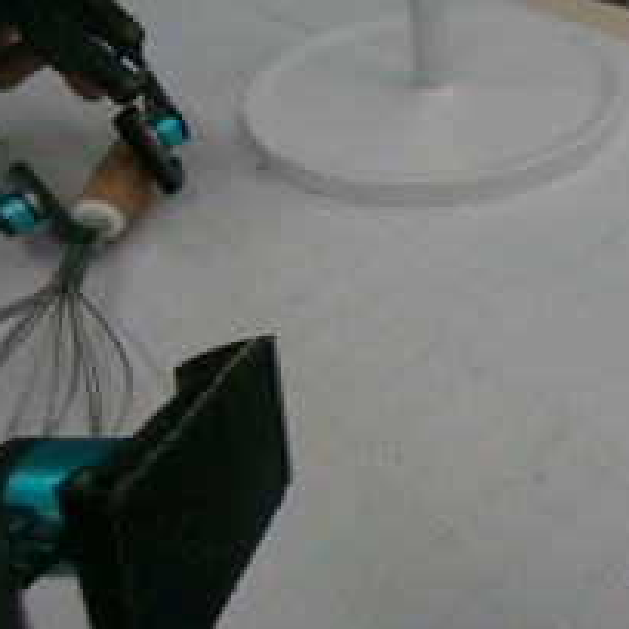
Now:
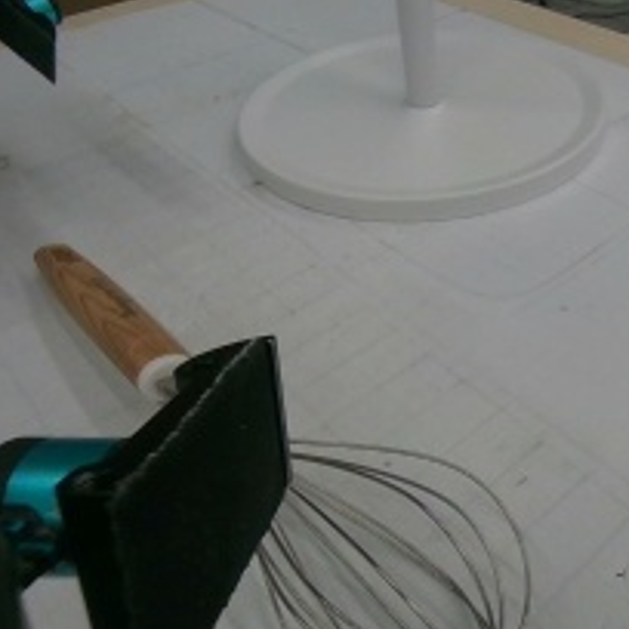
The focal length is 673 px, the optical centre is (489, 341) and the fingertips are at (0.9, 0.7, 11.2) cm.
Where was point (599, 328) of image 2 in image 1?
[619, 316]
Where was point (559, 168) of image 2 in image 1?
[576, 149]
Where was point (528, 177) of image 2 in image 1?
[544, 159]
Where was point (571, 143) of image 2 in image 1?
[589, 124]
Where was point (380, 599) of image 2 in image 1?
[390, 602]
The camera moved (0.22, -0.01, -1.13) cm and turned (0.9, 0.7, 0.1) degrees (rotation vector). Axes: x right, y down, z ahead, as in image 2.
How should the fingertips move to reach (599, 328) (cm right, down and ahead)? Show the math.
Same point in image 1: (619, 316)
Lens distortion: small
With the camera's turn undone = (619, 316) rotated by (-0.9, -0.7, -0.1) degrees = (610, 326)
Shift in x = 610 - 599 = 11 px
Pixels from centre = 610 - 489 = 121 px
Depth = (focal length · move right - pixels from centre · move ahead) / shift = (673 · 0.22 - 121 · (-1.13)) / 11 = (148.06 - (-136.73)) / 11 = 284.79 / 11 = 25.9 cm
Right of the camera = (x - centre x) · depth / focal length = (599 - 489) · 25.9 / 673 = 4.2 cm
Down from the camera = (y - centre y) · depth / focal length = (328 - 341) · 25.9 / 673 = -0.5 cm
From the fingertips = (right, down, depth) - fingertips = (4.2, -0.5, 25.9) - (0.9, 0.7, 11.2) = (3.3, -1.2, 14.7) cm
Would closing now pinch that exact spot? no
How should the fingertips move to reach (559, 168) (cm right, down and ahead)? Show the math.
Same point in image 1: (576, 149)
Lens distortion: small
With the camera's turn undone = (576, 149) rotated by (-0.9, -0.7, -0.1) degrees = (567, 161)
Shift in x = 567 - 559 = 8 px, too small to triangulate
Estimated depth ≈ 32.9 cm
Right of the camera = (x - centre x) · depth / focal length = (559 - 489) · 32.9 / 673 = 3.4 cm
Down from the camera = (y - centre y) · depth / focal length = (168 - 341) · 32.9 / 673 = -8.5 cm
From the fingertips = (right, down, depth) - fingertips = (3.4, -8.5, 32.9) - (0.9, 0.7, 11.2) = (2.5, -9.2, 21.7) cm
Would closing now pinch that exact spot? no
